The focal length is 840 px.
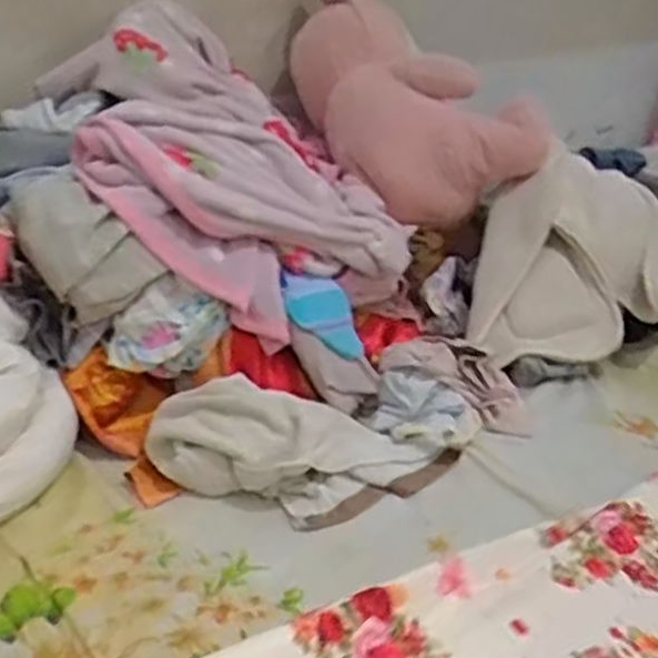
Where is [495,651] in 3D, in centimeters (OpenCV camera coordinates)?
(12.9, 25.1, 65.3)

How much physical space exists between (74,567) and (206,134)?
0.57 m

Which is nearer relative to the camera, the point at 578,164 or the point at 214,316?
the point at 214,316

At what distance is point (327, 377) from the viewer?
1018mm

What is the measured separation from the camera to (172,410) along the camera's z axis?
91.5 centimetres

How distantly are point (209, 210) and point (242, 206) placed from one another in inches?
1.62

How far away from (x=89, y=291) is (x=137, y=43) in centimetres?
43.7

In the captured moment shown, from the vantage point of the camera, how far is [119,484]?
912mm

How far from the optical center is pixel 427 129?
1.26 m

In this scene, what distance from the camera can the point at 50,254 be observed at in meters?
0.93

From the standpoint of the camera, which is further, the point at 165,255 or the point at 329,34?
the point at 329,34

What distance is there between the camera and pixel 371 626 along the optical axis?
2.007 feet

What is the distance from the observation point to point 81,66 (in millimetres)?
1180

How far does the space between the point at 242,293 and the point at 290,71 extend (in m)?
0.77

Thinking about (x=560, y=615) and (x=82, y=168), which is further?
(x=82, y=168)

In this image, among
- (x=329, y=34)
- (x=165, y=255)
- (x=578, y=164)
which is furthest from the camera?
(x=329, y=34)

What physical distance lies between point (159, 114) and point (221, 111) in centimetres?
9.0

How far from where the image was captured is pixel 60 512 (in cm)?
87.1

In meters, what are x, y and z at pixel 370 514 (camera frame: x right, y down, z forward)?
(0.042, 0.192, 0.870)

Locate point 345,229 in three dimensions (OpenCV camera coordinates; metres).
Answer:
(0.021, -0.127, 1.086)

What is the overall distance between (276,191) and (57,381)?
0.36 m

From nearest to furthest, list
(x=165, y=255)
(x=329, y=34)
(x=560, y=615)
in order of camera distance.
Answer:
1. (x=560, y=615)
2. (x=165, y=255)
3. (x=329, y=34)

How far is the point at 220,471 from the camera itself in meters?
0.89
